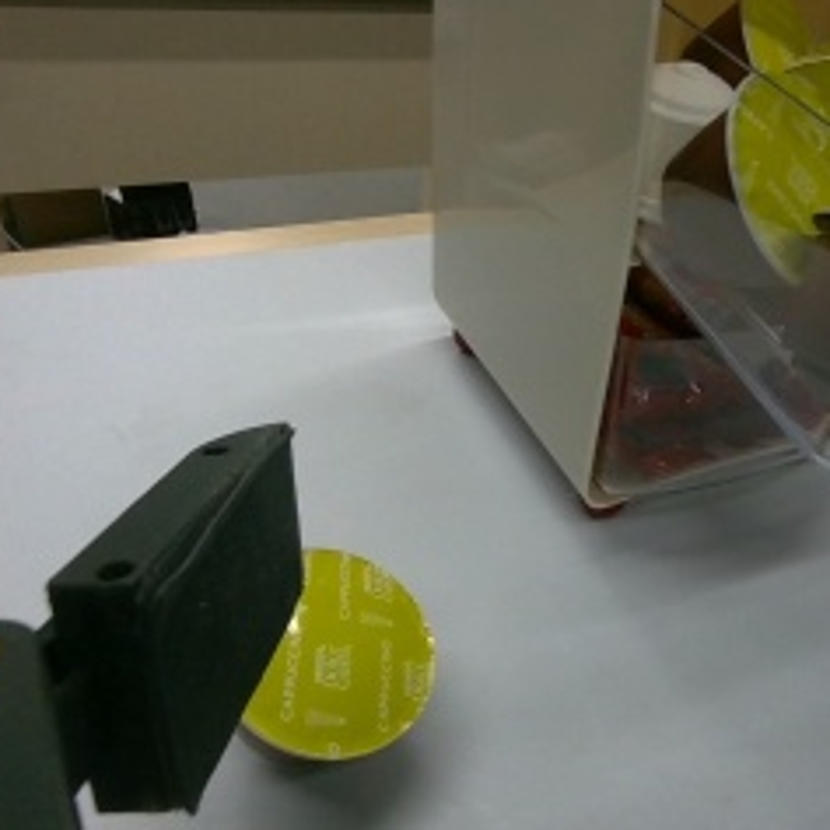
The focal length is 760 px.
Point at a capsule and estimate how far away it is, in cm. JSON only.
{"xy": [351, 663], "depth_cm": 17.6}
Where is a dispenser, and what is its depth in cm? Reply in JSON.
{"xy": [534, 215], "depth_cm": 24.5}
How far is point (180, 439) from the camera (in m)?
0.29
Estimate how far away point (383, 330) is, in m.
0.38
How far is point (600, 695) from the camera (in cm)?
21.0
